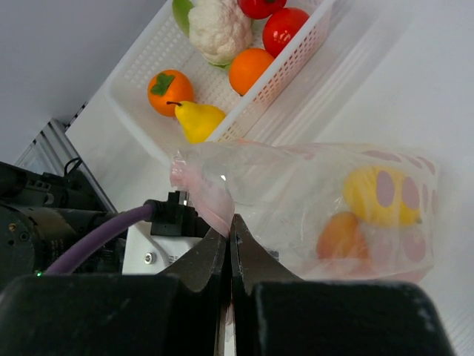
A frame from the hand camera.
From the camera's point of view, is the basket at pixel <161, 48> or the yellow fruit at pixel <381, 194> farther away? The basket, I'd say.
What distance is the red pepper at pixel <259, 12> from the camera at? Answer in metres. Approximately 0.425m.
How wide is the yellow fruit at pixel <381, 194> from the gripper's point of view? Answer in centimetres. Close to 8.3cm.
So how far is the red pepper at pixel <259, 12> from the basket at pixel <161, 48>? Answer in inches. I get 7.6in.
